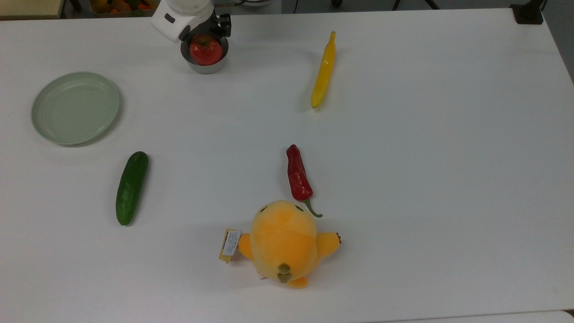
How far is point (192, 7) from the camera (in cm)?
72.9
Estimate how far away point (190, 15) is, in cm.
75.0
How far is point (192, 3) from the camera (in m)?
0.720
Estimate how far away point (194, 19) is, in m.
0.757
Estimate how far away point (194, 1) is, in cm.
71.7
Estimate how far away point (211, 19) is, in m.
0.826
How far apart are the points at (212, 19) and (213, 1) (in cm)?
6.1
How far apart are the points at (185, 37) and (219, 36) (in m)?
0.076
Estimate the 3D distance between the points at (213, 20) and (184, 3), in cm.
13.3
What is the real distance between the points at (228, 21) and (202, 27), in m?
0.079
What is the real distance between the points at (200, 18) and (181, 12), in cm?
4.1
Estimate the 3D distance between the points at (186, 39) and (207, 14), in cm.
15.6
